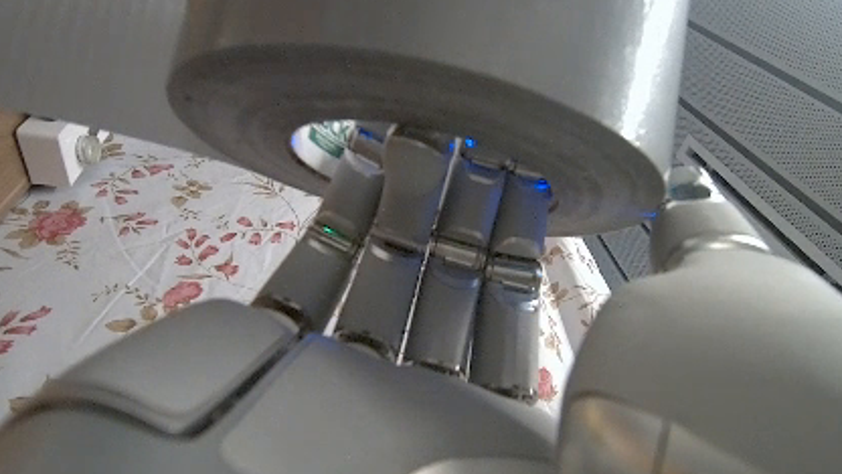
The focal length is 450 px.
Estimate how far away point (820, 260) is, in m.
1.136
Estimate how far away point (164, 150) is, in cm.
72.1
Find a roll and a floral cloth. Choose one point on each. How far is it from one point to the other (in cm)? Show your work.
Roll: at (460, 9), depth ≈ 6.8 cm
Floral cloth: at (169, 235), depth ≈ 58.3 cm
Difference in the image plane ≈ 37.5 cm
Depth difference = 58.3 − 6.8 = 51.5 cm
Straight-line distance = √(difference in the image plane² + depth difference²) = √(37.5² + 51.5²) = 63.7 cm
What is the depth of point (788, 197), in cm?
123.6
